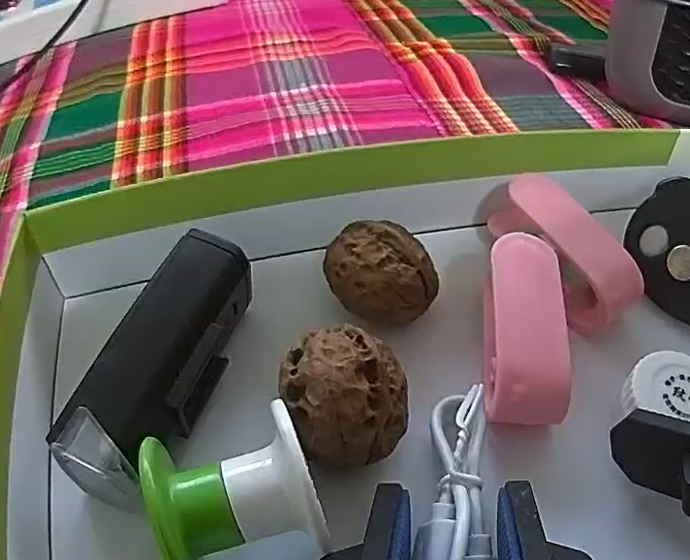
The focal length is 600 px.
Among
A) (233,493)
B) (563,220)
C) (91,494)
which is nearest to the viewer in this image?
(233,493)

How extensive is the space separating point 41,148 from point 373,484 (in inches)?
7.86

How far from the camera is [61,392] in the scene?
14.7 centimetres

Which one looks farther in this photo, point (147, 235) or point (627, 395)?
point (147, 235)

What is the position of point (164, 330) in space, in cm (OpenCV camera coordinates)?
(-4.0, 1.0, 12.7)

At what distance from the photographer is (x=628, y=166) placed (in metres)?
0.18

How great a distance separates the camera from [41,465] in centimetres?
12.8

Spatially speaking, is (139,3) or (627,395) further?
(139,3)

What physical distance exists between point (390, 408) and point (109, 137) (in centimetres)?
17.6

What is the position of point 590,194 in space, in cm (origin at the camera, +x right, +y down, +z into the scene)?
(7.9, -3.0, 18.2)

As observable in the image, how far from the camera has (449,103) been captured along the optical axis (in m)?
0.24

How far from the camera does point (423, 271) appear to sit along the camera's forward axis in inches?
5.82

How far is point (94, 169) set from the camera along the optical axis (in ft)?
0.70

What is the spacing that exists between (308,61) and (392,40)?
49 mm

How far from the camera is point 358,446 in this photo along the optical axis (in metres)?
0.12

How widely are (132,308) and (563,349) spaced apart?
0.324 ft

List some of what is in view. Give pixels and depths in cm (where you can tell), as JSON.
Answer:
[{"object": "black torch", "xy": [163, 359], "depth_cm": 12.3}, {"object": "small round white jar", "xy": [676, 384], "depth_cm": 12.3}, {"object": "bundled white USB cable", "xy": [458, 466]}, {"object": "power strip", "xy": [56, 20], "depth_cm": 30.0}]

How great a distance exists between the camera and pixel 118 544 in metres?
0.12
